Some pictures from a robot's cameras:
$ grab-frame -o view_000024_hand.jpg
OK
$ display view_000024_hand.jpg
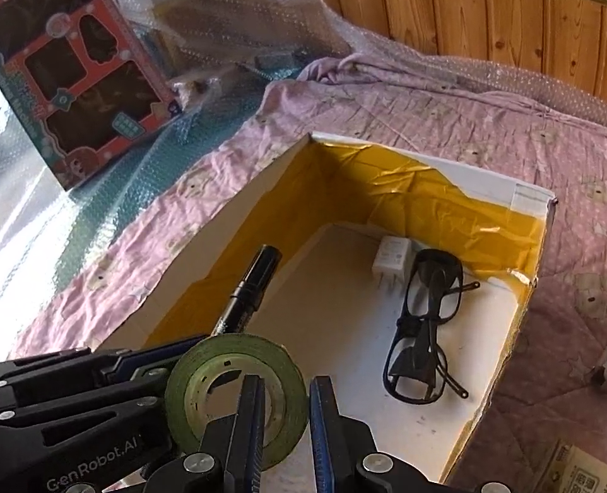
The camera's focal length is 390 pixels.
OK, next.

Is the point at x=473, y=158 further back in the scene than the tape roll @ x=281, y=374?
Yes.

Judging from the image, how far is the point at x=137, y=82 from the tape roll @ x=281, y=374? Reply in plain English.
roughly 0.740 m

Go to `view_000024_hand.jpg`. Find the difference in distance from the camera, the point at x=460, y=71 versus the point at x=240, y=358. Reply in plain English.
Something like 0.430 m.

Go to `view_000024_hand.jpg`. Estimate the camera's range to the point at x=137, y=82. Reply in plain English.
Somewhere near 0.675 m.

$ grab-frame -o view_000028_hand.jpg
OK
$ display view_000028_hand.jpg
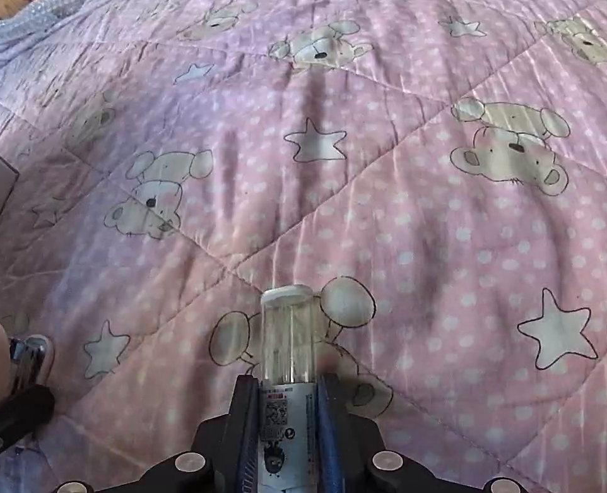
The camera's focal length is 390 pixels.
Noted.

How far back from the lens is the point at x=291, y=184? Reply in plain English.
It's 0.166 m away.

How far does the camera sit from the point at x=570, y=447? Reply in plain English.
Somewhere near 0.088 m.

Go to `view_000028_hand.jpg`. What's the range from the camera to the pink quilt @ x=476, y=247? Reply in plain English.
Somewhere near 0.131 m.

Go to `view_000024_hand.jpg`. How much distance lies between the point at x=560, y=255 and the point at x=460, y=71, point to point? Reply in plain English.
Close to 0.359 m.

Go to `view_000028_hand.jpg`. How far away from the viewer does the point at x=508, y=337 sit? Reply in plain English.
Estimated at 0.113 m.

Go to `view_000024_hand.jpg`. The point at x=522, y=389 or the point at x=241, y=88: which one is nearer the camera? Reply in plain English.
Should be the point at x=522, y=389.

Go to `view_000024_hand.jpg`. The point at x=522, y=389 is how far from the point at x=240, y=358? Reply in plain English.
~0.257 m

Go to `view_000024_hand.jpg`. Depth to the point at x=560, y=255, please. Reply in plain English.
0.343 m or so.

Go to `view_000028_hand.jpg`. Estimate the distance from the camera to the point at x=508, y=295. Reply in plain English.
The depth is 0.120 m.

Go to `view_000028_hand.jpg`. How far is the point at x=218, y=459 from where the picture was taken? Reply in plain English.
The point at x=218, y=459 sits about 0.076 m away.

